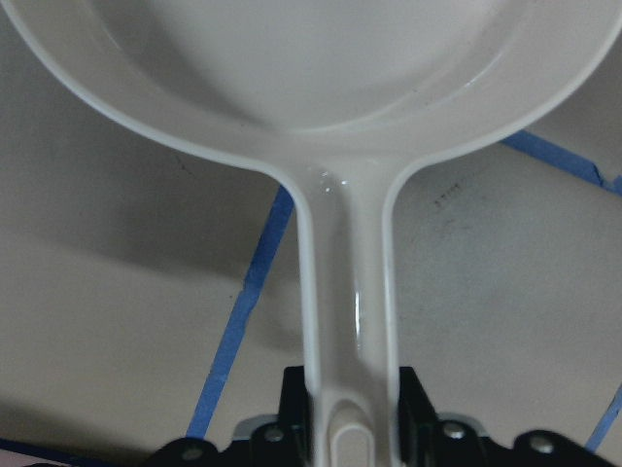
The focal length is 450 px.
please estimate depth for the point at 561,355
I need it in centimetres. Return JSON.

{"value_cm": 25.9}

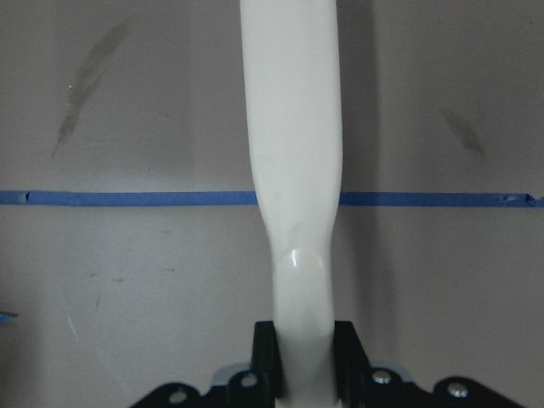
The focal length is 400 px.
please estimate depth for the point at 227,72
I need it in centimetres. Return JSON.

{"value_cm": 27.6}

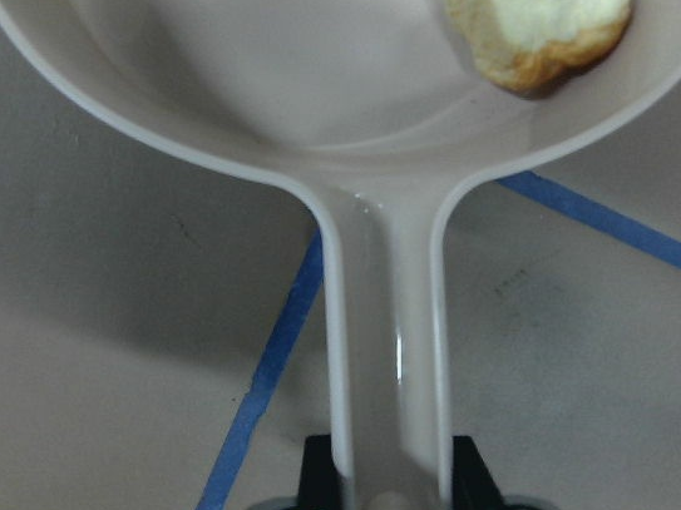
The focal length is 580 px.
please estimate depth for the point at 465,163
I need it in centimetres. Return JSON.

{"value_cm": 17.1}

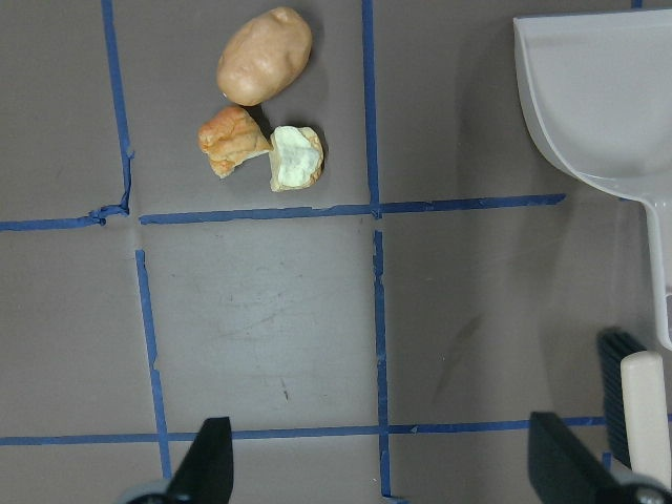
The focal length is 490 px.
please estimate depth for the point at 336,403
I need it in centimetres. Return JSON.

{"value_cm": 51.7}

